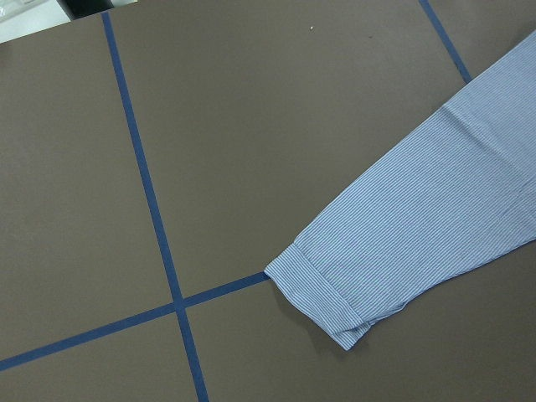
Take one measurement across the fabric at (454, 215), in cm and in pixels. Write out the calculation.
True size ≈ 15.8 cm
Edge pixels: (395, 146), (491, 259)
Apparent size = √((491 - 395)² + (259 - 146)²) = 148 px
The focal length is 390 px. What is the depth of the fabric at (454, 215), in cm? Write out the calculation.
Distance from the camera = focal length · true size / apparent size = 390 · 15.8 / 148 = 41.6 cm
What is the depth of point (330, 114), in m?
0.464
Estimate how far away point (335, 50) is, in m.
0.488
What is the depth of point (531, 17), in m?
0.493
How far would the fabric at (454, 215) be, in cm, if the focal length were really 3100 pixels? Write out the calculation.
Distance from the camera = focal length · true size / apparent size = 3100 · 15.8 / 148 = 330.9 cm
